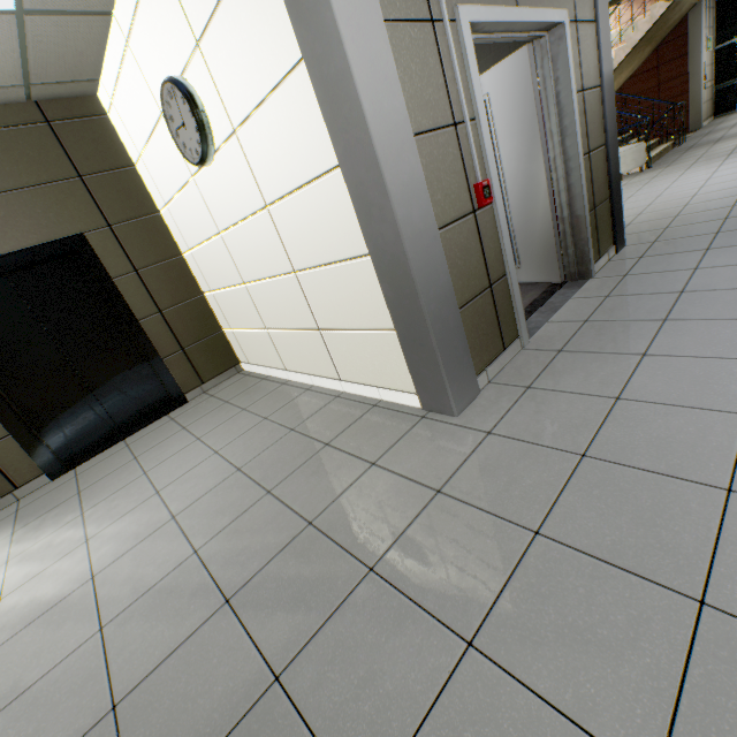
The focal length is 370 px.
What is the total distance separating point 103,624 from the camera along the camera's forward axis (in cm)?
185

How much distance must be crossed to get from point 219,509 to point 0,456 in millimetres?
2859

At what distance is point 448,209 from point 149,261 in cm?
363

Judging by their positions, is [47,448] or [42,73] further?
[47,448]

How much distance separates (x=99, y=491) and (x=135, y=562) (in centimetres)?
141

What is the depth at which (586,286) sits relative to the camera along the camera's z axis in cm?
355

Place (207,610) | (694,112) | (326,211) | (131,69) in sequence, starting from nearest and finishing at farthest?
(207,610)
(326,211)
(131,69)
(694,112)

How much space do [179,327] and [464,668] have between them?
4.47m

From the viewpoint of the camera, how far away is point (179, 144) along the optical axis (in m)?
3.01

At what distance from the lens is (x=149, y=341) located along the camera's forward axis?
427cm

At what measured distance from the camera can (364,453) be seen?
2375mm

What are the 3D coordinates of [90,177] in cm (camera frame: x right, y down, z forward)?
(-289, -198, 383)

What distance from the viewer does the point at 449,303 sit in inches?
87.8

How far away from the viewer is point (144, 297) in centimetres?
423

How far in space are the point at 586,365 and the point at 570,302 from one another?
120 centimetres

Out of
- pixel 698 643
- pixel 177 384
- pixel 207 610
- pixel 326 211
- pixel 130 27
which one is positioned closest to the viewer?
pixel 698 643

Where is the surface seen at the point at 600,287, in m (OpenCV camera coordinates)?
(2.15, -0.75, 3.41)

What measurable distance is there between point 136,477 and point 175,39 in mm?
3318

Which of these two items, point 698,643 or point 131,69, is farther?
point 131,69

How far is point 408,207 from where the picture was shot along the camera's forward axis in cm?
194

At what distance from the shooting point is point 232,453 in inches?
118

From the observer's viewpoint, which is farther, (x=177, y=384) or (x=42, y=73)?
(x=177, y=384)

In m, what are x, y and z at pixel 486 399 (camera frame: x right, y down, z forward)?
(0.78, 0.20, 2.45)
